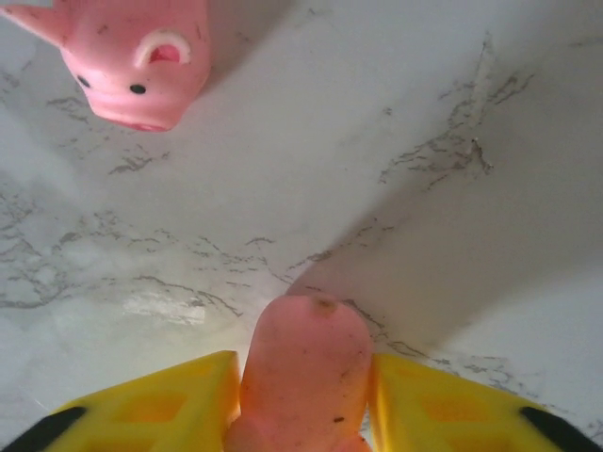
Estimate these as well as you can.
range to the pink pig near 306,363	7.7 cm
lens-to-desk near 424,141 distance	9.3 cm
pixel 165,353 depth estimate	10.6 cm
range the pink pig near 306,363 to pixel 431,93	7.0 cm
